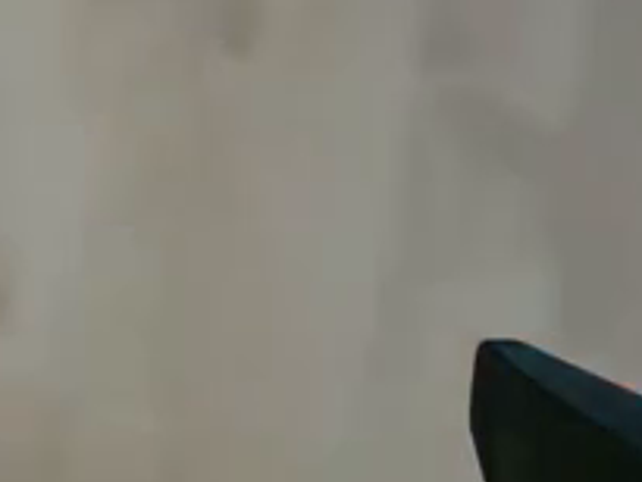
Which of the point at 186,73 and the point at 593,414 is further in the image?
the point at 186,73

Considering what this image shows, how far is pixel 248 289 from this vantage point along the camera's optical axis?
0.880 ft

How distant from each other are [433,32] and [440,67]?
0.010 meters

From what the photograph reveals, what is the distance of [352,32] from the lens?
0.951 ft

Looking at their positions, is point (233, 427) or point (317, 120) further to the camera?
point (317, 120)

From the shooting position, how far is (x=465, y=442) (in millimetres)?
275

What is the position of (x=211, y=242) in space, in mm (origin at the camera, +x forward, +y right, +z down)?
(268, -29, 0)

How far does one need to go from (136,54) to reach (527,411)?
196 mm

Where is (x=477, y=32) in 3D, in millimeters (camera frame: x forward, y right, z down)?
(299, 42, -59)

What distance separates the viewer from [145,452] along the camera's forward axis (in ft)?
0.832

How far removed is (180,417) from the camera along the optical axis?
257 millimetres

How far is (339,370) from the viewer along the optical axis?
0.887 ft

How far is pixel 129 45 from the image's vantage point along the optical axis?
0.272 m

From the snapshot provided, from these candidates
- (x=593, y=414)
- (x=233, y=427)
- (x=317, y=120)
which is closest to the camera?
(x=593, y=414)

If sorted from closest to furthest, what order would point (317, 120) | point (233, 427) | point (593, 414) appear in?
point (593, 414)
point (233, 427)
point (317, 120)

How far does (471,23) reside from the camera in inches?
11.79

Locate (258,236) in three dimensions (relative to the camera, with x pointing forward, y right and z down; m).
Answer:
(0.272, -0.017, -0.001)

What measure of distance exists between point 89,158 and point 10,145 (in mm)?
21

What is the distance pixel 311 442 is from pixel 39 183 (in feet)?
0.318

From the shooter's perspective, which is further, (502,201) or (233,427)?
(502,201)

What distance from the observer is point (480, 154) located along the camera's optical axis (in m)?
0.292

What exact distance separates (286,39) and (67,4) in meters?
0.061
